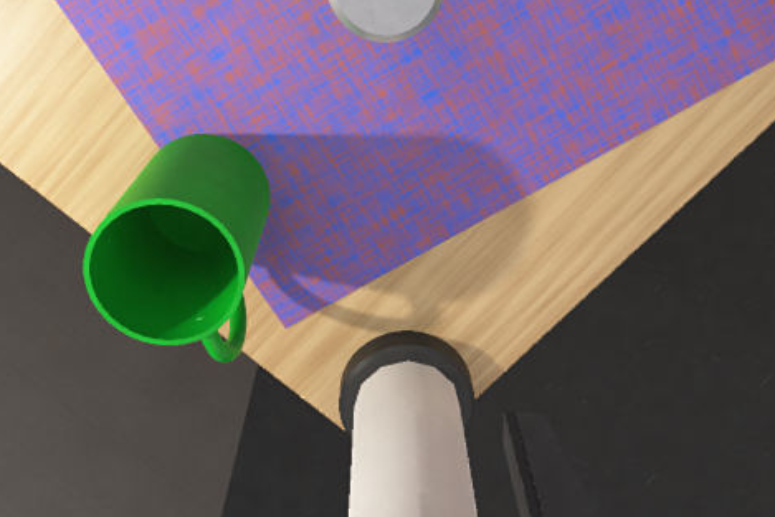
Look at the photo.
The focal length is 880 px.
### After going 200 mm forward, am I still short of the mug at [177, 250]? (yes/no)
Yes.

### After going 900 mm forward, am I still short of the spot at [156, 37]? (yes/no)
No.

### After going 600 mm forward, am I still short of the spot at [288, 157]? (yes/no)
No.

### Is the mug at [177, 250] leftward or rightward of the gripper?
Left!

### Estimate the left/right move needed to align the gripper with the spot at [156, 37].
Close to 10.7 cm to the left.

